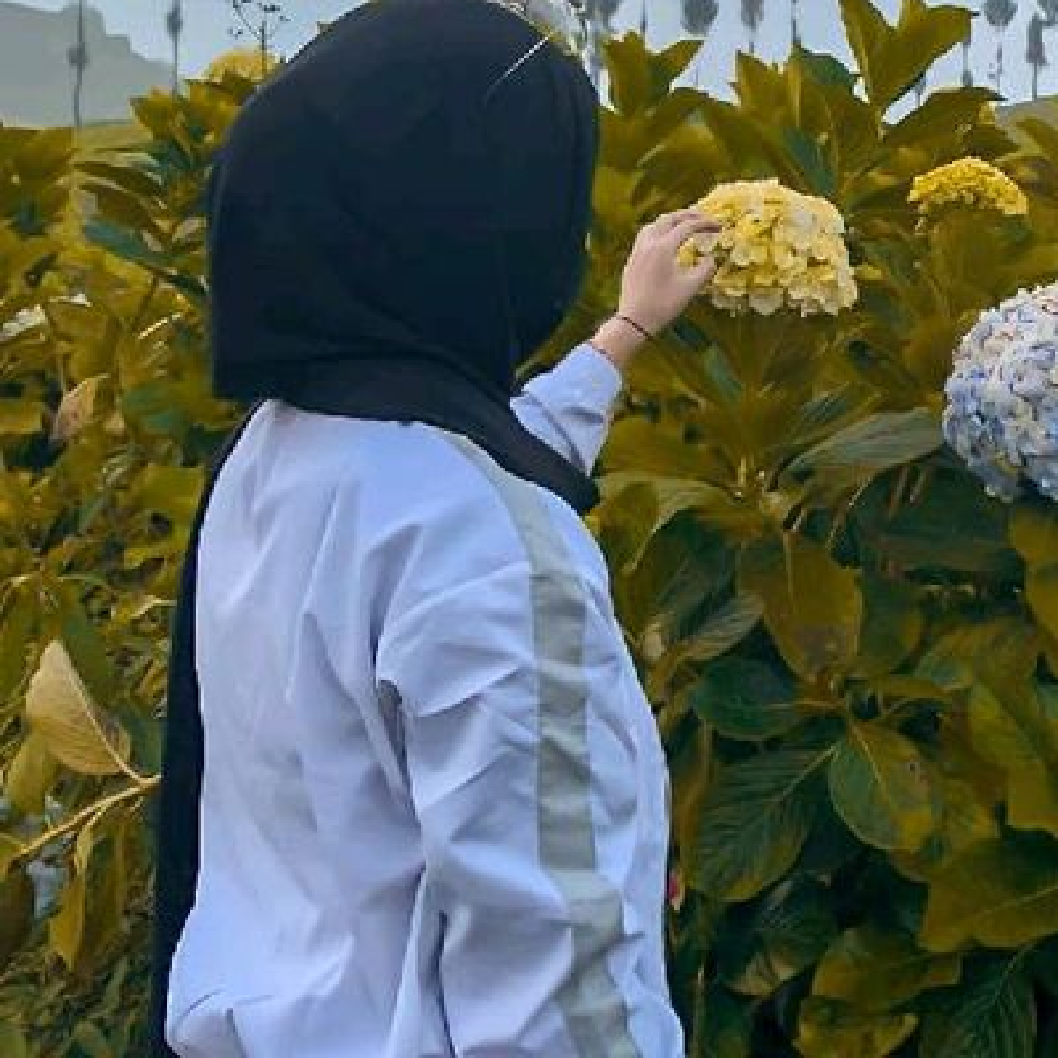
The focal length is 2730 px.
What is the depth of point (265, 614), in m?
1.711
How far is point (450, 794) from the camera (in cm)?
157.2
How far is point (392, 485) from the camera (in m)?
1.663
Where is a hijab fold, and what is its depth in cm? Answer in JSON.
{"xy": [382, 279], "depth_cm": 168.9}
